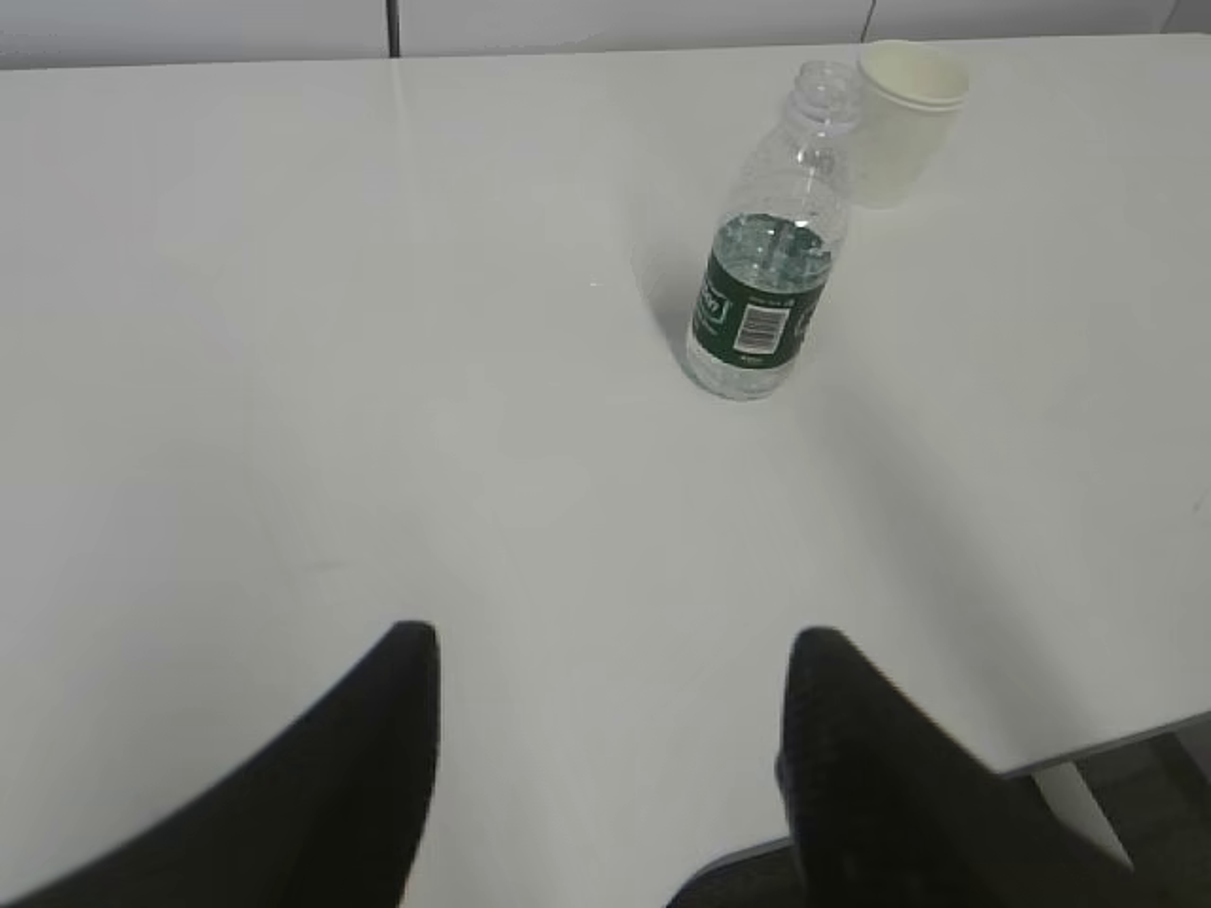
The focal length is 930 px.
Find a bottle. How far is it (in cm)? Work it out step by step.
Location: (780, 235)
Opposite edges: (727, 209), (838, 251)
Span in the image = sqrt((838 - 727)^2 + (251 - 209)^2) = 119 px
Actual span ≈ 5.1 cm
Depth = focal length * actual span / span in the image = 930 * 5.1 / 119 = 39.9 cm
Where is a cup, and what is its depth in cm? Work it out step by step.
Location: (914, 86)
Opposite edges: (903, 196), (916, 44)
Span in the image = sqrt((916 - 903)^2 + (196 - 44)^2) = 153 px
Actual span ≈ 9.0 cm
Depth = focal length * actual span / span in the image = 930 * 9.0 / 153 = 54.7 cm
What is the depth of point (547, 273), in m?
0.528
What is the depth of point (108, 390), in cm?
43.9
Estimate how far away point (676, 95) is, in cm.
66.7
